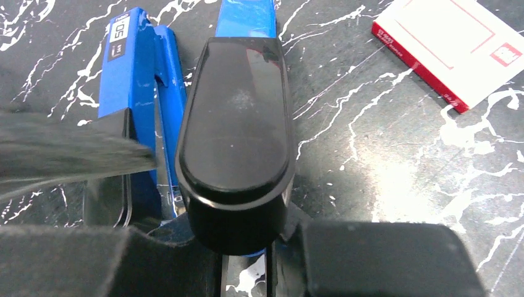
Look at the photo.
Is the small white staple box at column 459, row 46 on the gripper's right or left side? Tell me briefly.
Hmm, right.
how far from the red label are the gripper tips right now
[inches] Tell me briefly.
My estimate: 5.6 in.
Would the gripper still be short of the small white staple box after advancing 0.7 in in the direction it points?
Yep
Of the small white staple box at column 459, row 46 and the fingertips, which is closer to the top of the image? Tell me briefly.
The small white staple box at column 459, row 46 is closer to the top edge than the fingertips.
